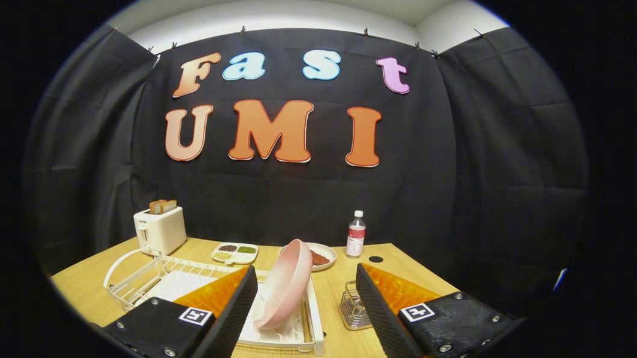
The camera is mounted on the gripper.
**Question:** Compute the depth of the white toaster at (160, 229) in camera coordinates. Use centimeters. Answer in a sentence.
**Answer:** The camera is separated from the white toaster at (160, 229) by 43.7 cm.

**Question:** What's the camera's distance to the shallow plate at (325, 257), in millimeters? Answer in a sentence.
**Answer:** The shallow plate at (325, 257) is at a depth of 583 mm.

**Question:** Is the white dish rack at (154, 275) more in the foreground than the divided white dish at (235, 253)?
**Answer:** yes

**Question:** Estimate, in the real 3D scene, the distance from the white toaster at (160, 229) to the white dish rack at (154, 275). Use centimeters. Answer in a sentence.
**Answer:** The straight-line distance between the white toaster at (160, 229) and the white dish rack at (154, 275) is 18.1 cm.

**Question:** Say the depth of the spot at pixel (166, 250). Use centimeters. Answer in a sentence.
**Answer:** The estimated depth of the spot at pixel (166, 250) from the camera is 44.1 cm.

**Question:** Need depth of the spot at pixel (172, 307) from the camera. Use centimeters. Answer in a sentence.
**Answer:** The spot at pixel (172, 307) sits 5.3 cm from the camera.

